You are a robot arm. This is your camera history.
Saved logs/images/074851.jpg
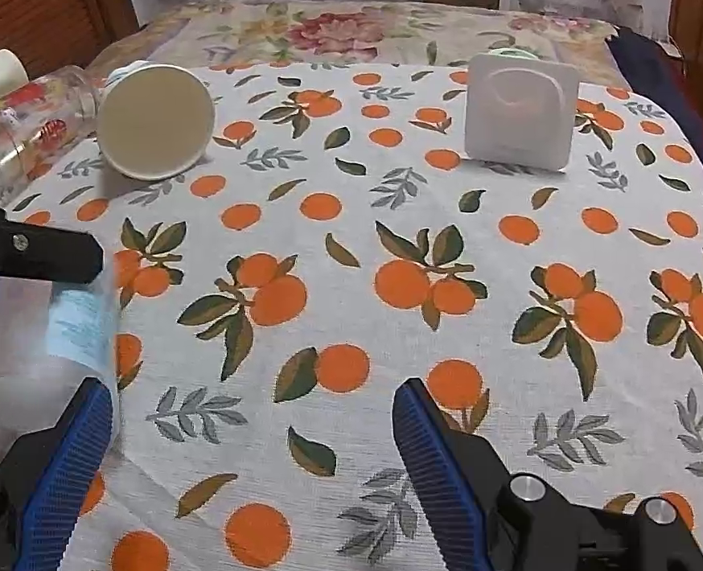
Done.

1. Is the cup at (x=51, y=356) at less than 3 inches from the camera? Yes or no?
No.
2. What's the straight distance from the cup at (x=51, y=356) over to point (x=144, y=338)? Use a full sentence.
As the crow flies, the cup at (x=51, y=356) to point (x=144, y=338) is 2.6 inches.
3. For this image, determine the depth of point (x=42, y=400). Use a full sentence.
Measured from the camera, point (x=42, y=400) is 5.2 inches away.
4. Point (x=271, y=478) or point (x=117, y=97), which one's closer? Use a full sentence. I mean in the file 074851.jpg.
The nearer to the camera, of point (x=117, y=97) and point (x=271, y=478), is point (x=271, y=478).
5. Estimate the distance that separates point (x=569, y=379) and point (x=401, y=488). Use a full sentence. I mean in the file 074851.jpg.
A straight line from point (x=569, y=379) to point (x=401, y=488) would be 3.1 inches long.
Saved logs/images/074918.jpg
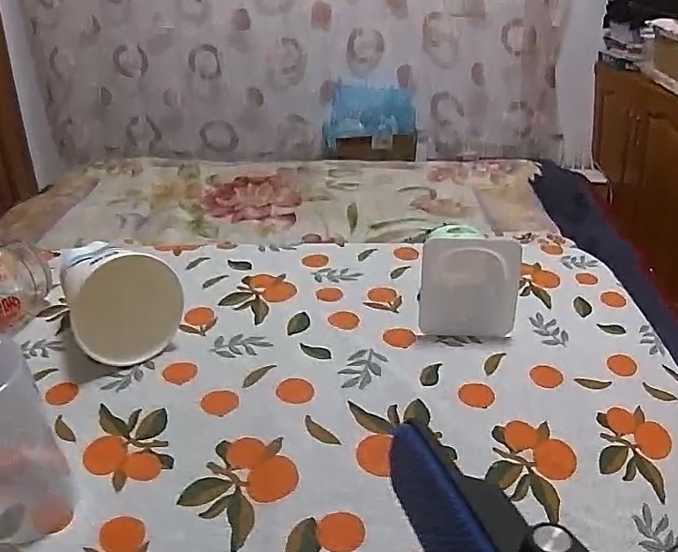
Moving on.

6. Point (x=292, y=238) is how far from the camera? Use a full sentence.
The depth at point (x=292, y=238) is 44.2 inches.
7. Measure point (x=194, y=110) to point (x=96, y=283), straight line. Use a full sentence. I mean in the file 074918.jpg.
The vector from point (x=194, y=110) to point (x=96, y=283) has a length of 80.9 inches.
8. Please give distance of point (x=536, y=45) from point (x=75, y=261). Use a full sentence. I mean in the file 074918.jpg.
The vector from point (x=536, y=45) to point (x=75, y=261) has a length of 83.7 inches.
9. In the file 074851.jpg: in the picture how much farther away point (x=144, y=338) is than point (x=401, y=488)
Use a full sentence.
Relative to point (x=401, y=488), point (x=144, y=338) is further back by 1.8 inches.
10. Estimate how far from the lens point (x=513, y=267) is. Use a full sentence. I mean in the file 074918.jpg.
The depth of point (x=513, y=267) is 12.9 inches.
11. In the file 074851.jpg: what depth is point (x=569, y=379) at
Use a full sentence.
From where the picture was taken, point (x=569, y=379) is about 7.1 inches away.
